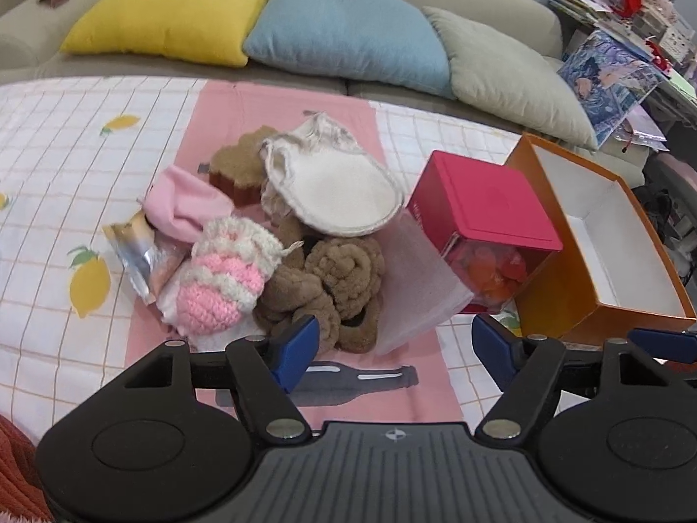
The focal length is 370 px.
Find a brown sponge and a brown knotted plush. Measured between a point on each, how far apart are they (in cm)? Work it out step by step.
Brown sponge: at (241, 164), depth ≈ 37.3 cm
Brown knotted plush: at (339, 284), depth ≈ 29.4 cm
Offset in the image plane ≈ 17.1 cm
Depth offset = 37.3 − 29.4 = 7.9 cm
Distance = √(offset in the image plane² + depth offset²) = √(17.1² + 7.9²) = 18.8 cm
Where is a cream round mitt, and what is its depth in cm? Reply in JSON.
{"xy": [330, 181], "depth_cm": 35.7}
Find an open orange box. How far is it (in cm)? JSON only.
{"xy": [610, 250], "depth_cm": 52.5}
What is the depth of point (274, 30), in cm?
56.1
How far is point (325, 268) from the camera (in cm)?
29.2
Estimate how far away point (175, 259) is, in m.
0.271
